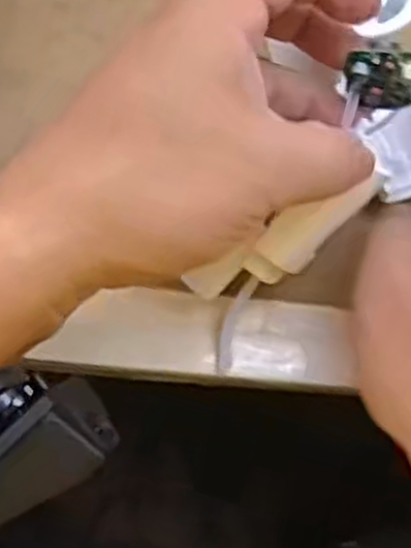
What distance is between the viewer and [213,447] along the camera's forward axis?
430 mm

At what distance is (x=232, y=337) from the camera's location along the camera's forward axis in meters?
0.340

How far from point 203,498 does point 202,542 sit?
20 mm

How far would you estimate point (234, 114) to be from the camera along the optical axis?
0.230 metres

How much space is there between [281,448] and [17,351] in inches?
8.31

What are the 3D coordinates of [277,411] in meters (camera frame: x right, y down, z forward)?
(0.037, 0.069, 0.437)

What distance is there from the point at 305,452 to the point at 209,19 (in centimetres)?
26.4

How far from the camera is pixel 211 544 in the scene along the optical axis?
16.68 inches

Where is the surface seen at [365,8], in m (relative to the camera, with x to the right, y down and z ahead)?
(0.056, -0.093, 0.284)

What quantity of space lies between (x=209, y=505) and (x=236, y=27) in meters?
0.262

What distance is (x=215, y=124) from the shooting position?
229 millimetres

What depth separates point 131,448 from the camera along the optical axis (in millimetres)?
424

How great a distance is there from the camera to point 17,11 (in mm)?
378

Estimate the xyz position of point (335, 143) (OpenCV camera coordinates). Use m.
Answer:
(0.040, -0.041, 0.257)

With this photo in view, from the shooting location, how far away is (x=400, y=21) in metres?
0.331

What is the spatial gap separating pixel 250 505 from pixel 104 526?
73 millimetres

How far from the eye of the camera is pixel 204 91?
230 mm
